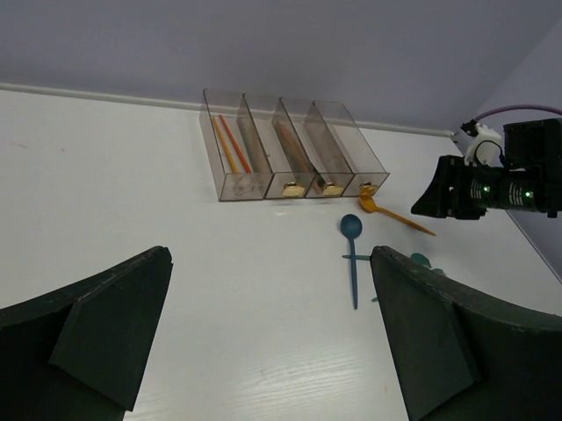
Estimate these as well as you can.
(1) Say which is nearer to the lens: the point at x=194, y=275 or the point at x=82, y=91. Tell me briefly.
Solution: the point at x=194, y=275
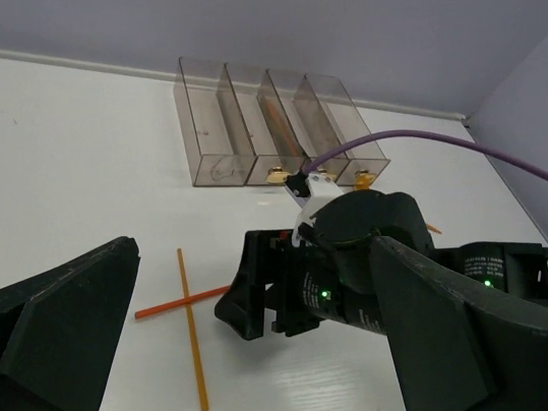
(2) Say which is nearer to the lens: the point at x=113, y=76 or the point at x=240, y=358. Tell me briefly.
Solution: the point at x=240, y=358
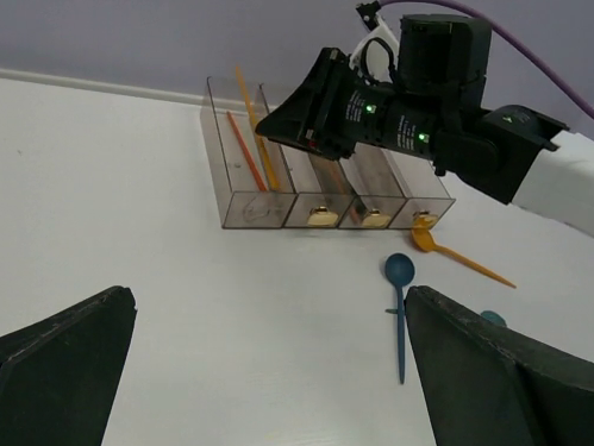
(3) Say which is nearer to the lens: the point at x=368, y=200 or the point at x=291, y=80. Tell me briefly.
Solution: the point at x=368, y=200
